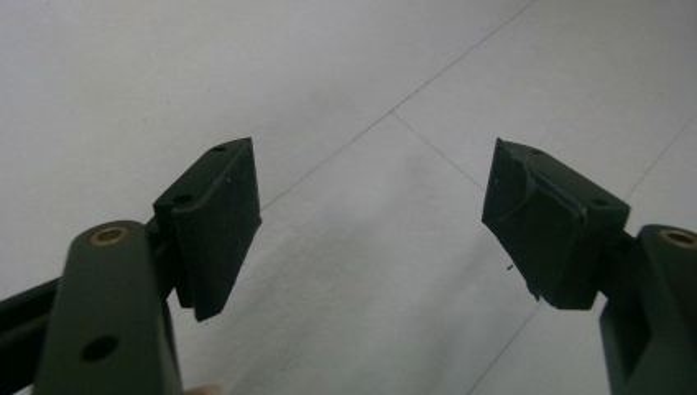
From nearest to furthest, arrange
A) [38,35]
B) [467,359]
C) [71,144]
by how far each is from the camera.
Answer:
[467,359], [71,144], [38,35]

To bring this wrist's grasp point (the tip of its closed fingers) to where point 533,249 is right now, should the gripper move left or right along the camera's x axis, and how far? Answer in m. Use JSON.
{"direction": "right", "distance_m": 0.042}

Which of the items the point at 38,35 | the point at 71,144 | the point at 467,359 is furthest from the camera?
the point at 38,35

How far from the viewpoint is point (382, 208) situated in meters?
0.138

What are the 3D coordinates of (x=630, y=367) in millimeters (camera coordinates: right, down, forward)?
(51, 31, 64)

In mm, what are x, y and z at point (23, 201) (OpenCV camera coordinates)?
(-125, 1, 136)

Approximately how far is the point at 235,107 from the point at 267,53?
0.112ft

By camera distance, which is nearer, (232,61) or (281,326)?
(281,326)

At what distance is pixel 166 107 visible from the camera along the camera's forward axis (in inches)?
6.16

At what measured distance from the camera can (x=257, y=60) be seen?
6.64 inches

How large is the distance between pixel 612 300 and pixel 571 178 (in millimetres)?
28

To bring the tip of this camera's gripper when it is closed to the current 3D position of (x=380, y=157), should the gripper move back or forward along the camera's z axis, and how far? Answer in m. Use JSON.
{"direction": "forward", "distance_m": 0.040}

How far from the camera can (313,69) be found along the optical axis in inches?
6.56

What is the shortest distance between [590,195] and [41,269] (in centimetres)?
17.0

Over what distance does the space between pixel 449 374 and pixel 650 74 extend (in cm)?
16.7

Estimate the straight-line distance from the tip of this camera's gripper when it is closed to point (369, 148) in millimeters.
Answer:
44

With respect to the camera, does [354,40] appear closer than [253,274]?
No

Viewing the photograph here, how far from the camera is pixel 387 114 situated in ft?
0.514

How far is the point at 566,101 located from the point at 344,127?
101mm

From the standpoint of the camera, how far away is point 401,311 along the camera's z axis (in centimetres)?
12.2

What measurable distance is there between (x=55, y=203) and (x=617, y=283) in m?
0.180

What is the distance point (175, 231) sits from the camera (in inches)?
2.95

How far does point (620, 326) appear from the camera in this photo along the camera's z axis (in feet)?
0.225

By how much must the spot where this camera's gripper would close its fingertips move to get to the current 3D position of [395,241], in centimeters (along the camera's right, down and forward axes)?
(1.3, 2.1, 2.5)

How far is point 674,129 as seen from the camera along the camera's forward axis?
15.5 centimetres

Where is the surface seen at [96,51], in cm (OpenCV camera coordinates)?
(-12.1, -7.0, 17.0)

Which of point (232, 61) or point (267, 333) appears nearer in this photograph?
point (267, 333)
